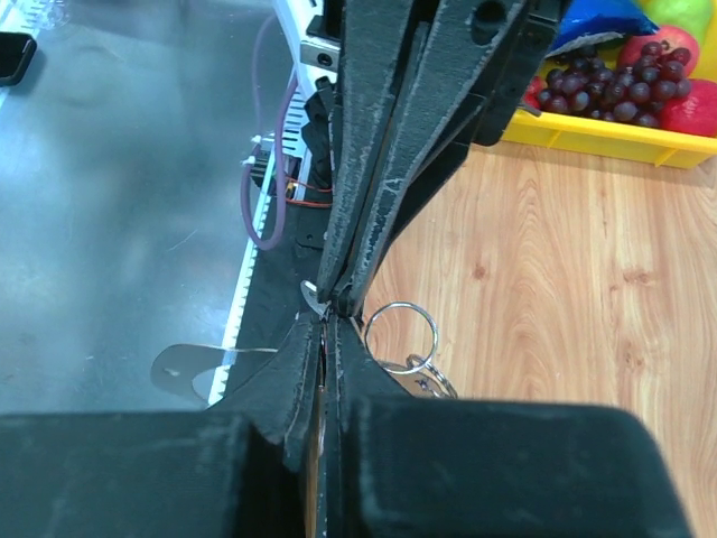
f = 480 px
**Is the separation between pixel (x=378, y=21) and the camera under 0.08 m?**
nope

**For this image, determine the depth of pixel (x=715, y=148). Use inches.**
about 20.5 in

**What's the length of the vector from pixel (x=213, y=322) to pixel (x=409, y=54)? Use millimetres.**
about 405 mm

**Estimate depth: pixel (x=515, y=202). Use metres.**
about 0.553 m

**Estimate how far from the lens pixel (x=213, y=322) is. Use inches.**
about 18.7 in

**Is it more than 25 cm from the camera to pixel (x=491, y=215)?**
yep

